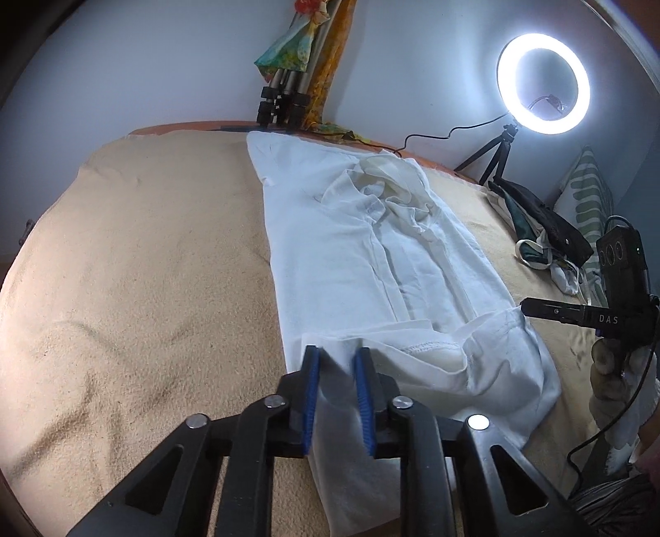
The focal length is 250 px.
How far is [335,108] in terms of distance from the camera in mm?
398

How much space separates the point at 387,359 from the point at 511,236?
41.6 cm

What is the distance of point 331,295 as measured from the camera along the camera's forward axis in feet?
0.536

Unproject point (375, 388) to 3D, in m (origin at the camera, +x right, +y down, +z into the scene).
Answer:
(0.016, 0.037, 0.084)

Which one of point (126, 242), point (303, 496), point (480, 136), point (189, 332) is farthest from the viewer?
point (480, 136)

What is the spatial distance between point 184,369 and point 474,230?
1.239 ft

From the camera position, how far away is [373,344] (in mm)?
126

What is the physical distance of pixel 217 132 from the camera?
0.297m

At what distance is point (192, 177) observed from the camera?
0.710ft

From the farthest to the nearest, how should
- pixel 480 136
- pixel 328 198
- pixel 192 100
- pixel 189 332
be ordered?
pixel 480 136
pixel 192 100
pixel 328 198
pixel 189 332

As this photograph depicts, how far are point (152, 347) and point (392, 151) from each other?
0.489m

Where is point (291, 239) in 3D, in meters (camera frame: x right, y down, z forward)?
(-0.029, -0.033, 0.182)

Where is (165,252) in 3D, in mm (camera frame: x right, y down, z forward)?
(-121, -24, 155)

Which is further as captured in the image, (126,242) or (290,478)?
(126,242)

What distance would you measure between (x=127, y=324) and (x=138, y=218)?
4.10 inches

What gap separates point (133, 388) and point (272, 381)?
0.081 m

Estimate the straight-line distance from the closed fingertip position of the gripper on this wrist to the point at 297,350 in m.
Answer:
0.018

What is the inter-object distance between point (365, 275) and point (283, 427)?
0.133m

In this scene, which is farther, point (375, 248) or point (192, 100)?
point (192, 100)

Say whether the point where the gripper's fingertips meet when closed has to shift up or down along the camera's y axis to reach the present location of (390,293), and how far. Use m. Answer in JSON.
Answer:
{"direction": "up", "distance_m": 0.028}

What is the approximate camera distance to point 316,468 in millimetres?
99

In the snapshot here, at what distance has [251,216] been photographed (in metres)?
0.202

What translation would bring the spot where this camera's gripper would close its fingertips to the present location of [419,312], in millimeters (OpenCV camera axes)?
(66, -14, 49)

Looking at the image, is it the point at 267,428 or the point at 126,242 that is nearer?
the point at 267,428

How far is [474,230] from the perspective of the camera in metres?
0.324

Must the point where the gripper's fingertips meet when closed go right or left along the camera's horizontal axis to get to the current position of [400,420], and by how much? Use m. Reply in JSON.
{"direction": "right", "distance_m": 0.022}

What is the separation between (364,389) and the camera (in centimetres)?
8.5
